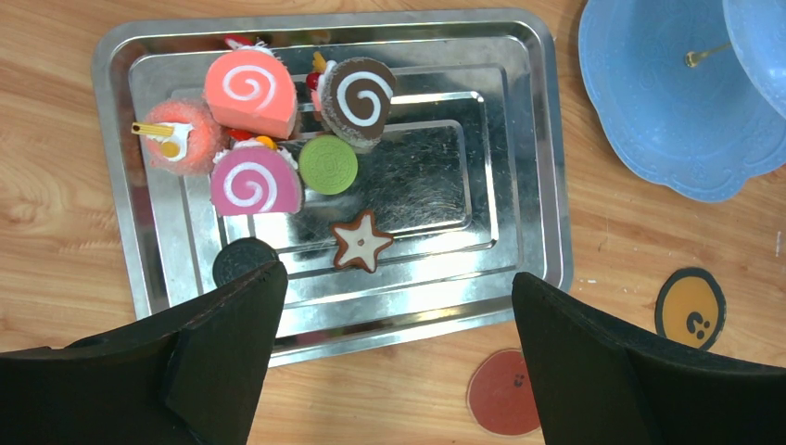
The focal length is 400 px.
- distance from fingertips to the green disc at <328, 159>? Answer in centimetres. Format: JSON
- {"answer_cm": 17.8}
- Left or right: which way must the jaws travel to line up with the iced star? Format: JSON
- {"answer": "left"}
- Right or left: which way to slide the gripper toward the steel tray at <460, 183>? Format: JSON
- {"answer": "right"}
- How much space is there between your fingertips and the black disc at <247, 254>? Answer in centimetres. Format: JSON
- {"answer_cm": 18.2}
